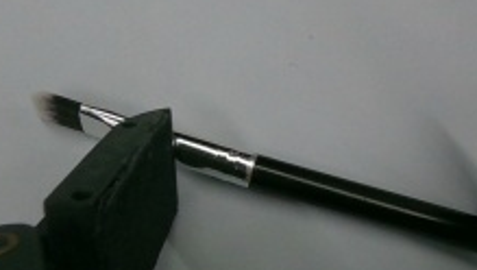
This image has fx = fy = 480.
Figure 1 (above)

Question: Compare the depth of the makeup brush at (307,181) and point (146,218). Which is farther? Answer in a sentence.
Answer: Of the pair the makeup brush at (307,181) and point (146,218), the one farther out is the makeup brush at (307,181).

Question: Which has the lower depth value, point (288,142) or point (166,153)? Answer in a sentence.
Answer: When point (288,142) and point (166,153) are compared by distance to the camera, the closer is point (166,153).

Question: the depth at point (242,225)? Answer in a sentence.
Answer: The distance from the camera to point (242,225) is 10.4 centimetres.

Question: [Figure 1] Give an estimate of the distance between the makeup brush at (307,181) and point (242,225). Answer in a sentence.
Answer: Point (242,225) lies at a distance from the makeup brush at (307,181) of about 1.7 centimetres.

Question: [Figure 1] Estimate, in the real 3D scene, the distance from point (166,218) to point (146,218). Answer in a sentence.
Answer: The actual distance between point (166,218) and point (146,218) is close to 1.3 centimetres.

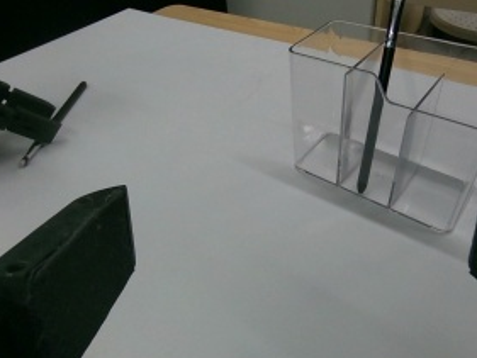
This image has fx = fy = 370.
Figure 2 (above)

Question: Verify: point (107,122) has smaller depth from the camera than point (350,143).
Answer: Nope

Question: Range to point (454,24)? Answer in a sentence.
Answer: In camera coordinates, point (454,24) has a depth of 157.0 centimetres.

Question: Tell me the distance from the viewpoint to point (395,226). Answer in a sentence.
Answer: The distance between the camera and point (395,226) comes out to 24.3 centimetres.

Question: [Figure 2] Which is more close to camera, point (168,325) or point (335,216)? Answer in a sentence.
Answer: Of point (168,325) and point (335,216), nearest the camera position is point (168,325).

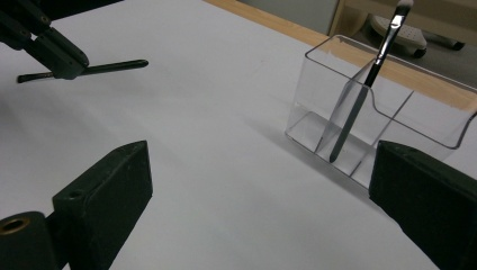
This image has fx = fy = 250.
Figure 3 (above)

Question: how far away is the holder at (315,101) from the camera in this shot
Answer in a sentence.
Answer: Along the camera's viewing axis, the holder at (315,101) is 22.4 centimetres out.

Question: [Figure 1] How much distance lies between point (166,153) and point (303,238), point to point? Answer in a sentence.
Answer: The distance separating point (166,153) and point (303,238) is roughly 3.6 centimetres.

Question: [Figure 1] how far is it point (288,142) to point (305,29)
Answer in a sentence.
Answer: The actual distance between point (288,142) and point (305,29) is close to 3.2 centimetres.

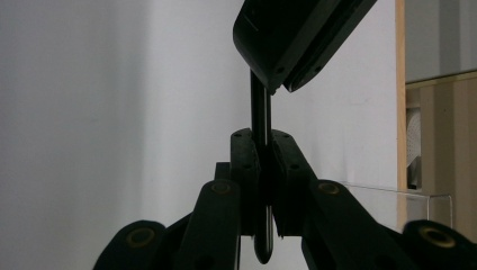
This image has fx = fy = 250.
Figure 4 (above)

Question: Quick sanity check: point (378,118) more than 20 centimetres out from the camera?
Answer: Yep

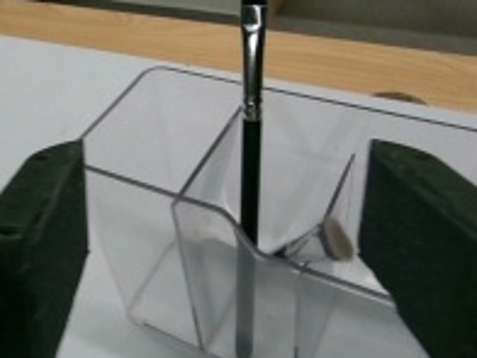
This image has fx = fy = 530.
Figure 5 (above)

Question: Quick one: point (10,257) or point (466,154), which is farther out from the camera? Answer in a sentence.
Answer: Checking point (466,154) against point (10,257), the farther from the camera turns out to be point (466,154).

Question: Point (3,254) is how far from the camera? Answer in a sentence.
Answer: From the viewpoint of this photo, point (3,254) is 6.5 centimetres away.

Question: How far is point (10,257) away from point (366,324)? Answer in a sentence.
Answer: A string stretched from point (10,257) to point (366,324) would measure 12.1 centimetres.

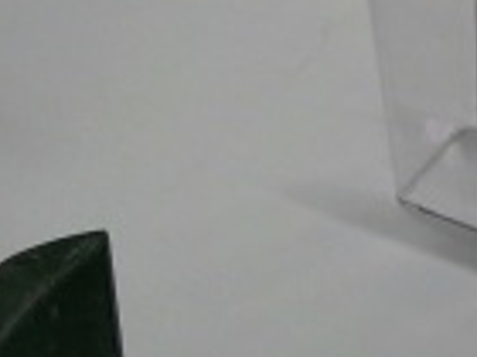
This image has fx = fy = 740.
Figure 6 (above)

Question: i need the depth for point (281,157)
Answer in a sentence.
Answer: The range from the camera to point (281,157) is 33.0 centimetres.

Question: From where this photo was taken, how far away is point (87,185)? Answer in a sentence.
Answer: Along the camera's viewing axis, point (87,185) is 34.7 centimetres out.

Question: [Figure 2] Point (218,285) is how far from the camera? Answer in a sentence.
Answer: The range from the camera to point (218,285) is 23.0 centimetres.

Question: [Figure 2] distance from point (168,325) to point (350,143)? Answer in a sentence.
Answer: The segment joining point (168,325) and point (350,143) has a length of 15.9 centimetres.

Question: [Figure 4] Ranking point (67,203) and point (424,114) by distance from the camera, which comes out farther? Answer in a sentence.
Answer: Comparing point (67,203) with point (424,114), the object at greater depth is point (424,114).

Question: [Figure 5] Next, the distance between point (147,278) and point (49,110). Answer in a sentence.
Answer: Between point (147,278) and point (49,110), the distance is 20.1 centimetres.

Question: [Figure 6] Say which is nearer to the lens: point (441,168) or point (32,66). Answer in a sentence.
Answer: For point (441,168) versus point (32,66), closer to the camera is point (441,168).

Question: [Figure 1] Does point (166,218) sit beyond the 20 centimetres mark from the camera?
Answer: Nope

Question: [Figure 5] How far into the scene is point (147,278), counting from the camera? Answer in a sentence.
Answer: The distance from the camera to point (147,278) is 21.0 centimetres.

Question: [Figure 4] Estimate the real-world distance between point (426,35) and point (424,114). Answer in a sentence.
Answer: Point (426,35) and point (424,114) are 39.8 centimetres apart.

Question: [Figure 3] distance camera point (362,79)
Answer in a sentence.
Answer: The camera sees point (362,79) at a depth of 22.4 centimetres.

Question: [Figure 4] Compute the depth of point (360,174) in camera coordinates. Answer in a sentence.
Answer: The camera sees point (360,174) at a depth of 32.6 centimetres.

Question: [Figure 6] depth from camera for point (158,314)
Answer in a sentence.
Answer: Along the camera's viewing axis, point (158,314) is 27.3 centimetres out.

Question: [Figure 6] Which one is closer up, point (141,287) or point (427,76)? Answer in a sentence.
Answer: Measured from the camera, the closer of point (141,287) and point (427,76) is point (427,76).

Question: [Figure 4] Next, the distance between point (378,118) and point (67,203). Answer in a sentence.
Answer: As the crow flies, point (378,118) to point (67,203) is 38.6 centimetres.

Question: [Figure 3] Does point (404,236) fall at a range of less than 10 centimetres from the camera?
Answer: Nope

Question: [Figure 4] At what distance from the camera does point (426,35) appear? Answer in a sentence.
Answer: From the lens, point (426,35) is about 122.8 centimetres away.

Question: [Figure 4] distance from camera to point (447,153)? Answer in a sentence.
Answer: The range from the camera to point (447,153) is 117.1 centimetres.

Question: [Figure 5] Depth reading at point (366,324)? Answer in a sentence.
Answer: Point (366,324) is at a depth of 16.2 centimetres.

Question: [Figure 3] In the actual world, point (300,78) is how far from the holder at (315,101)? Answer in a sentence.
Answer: The straight-line distance between point (300,78) and the holder at (315,101) is 2.5 centimetres.

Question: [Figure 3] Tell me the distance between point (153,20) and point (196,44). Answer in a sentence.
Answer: As the crow flies, point (153,20) to point (196,44) is 12.2 centimetres.

